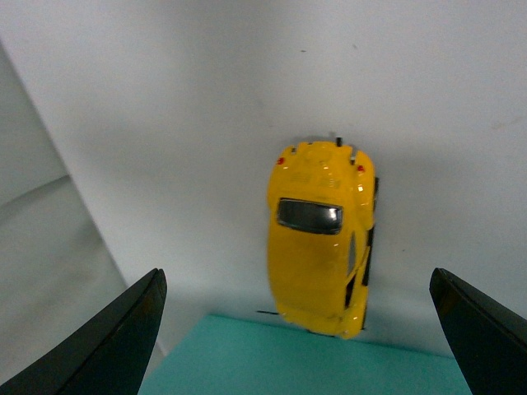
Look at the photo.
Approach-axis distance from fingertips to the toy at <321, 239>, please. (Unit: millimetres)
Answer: 25 mm
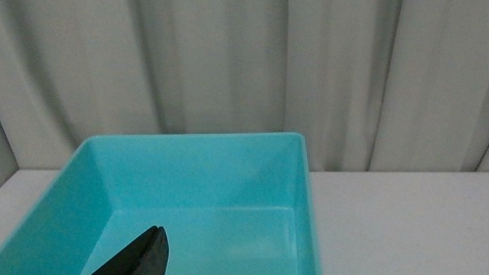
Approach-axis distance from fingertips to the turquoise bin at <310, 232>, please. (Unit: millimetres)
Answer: 165 mm
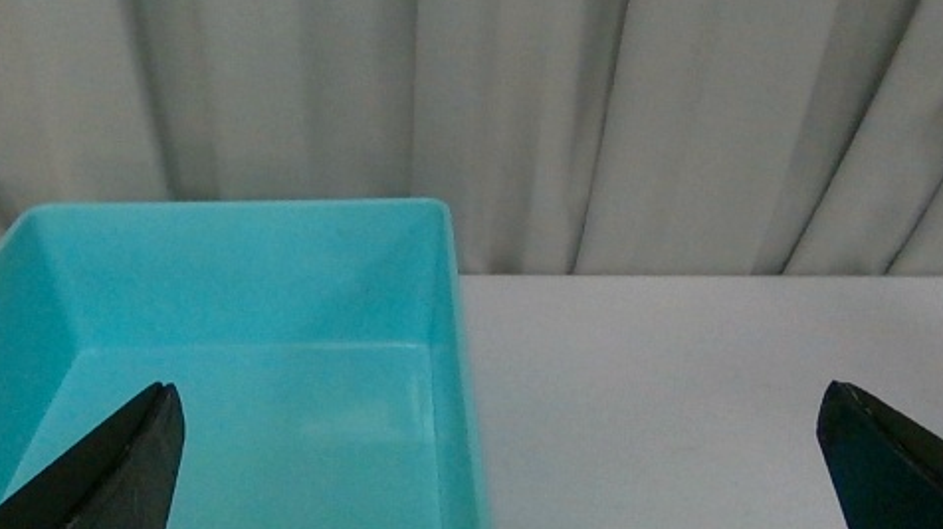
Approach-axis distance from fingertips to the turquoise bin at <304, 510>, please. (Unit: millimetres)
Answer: 191 mm
